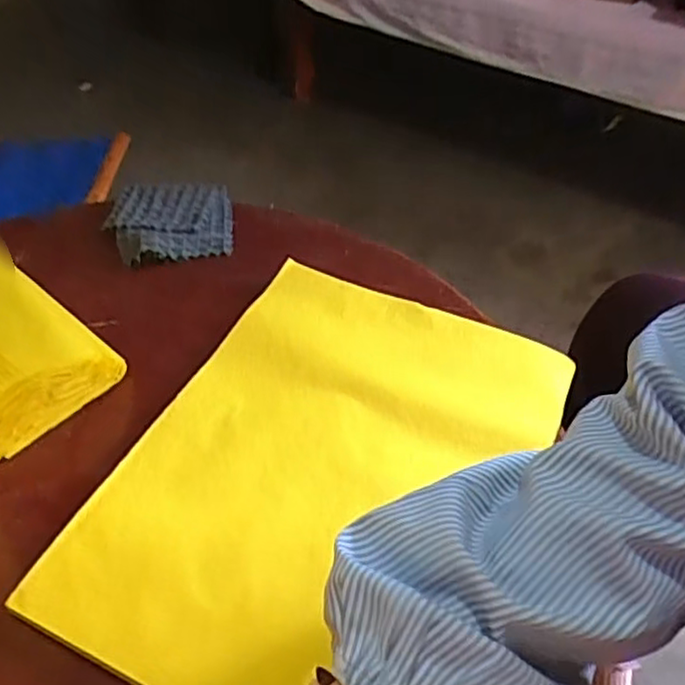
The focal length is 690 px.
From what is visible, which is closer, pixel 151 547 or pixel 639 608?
pixel 639 608

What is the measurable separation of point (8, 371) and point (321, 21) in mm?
1348

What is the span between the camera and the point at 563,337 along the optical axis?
1317mm

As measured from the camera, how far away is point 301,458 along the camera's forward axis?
0.493 metres

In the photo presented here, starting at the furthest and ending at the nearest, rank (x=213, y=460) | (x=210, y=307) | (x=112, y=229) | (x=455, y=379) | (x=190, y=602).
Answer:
1. (x=112, y=229)
2. (x=210, y=307)
3. (x=455, y=379)
4. (x=213, y=460)
5. (x=190, y=602)

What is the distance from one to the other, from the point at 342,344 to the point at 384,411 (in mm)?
74

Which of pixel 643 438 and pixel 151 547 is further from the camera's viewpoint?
pixel 151 547

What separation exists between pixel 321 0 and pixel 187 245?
1.121m

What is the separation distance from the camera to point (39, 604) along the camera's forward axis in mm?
418

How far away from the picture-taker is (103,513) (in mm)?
455

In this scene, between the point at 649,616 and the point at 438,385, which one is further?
the point at 438,385

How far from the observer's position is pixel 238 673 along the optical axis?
0.387m

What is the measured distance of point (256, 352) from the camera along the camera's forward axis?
1.816ft

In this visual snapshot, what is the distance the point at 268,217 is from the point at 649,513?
479mm

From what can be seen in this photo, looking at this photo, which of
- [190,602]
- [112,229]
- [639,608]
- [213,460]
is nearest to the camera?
[639,608]

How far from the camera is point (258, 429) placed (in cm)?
50.7

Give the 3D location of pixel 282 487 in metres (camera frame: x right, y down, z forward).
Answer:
(-0.041, 0.100, 0.475)

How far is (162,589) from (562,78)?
1.373m

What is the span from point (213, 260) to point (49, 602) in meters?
0.338

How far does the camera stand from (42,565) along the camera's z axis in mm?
434

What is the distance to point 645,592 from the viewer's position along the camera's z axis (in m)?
0.295

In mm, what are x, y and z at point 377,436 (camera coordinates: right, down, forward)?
(25, 69, 504)

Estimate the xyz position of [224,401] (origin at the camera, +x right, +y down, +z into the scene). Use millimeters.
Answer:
(-89, 45, 520)
